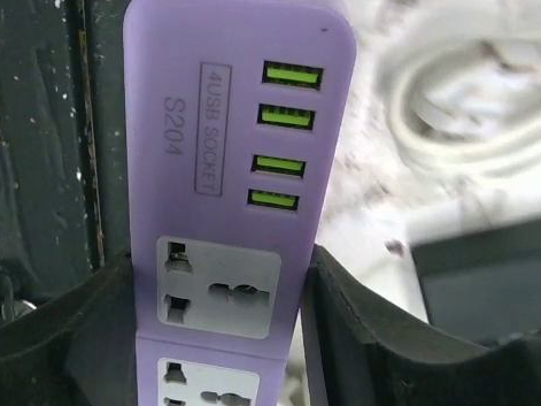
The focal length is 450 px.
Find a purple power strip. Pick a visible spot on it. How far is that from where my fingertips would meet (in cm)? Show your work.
Where the fingertips would meet: pixel (229, 255), depth ≈ 14.9 cm
Purple power strip: pixel (203, 31), depth ≈ 9.1 cm
Forward = object depth - fingertip depth = 9.1 - 14.9 = -5.8 cm
Right of the fingertips ≈ -0.3 cm
Down from the fingertips ≈ -5.3 cm
Total distance = √(forward² + right² + down²) = √((-5.8)² + (-0.3)² + (-5.3)²) = 7.9 cm
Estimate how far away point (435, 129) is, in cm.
20.1
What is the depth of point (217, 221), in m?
0.12
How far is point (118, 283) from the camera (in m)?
0.11
